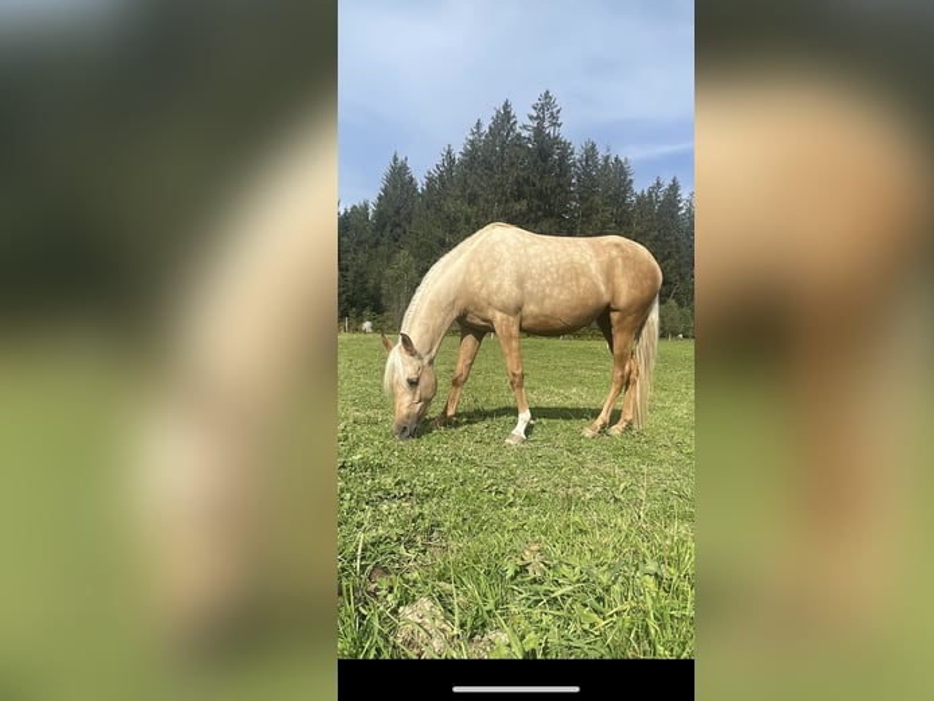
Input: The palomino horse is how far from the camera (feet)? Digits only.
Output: 15.8
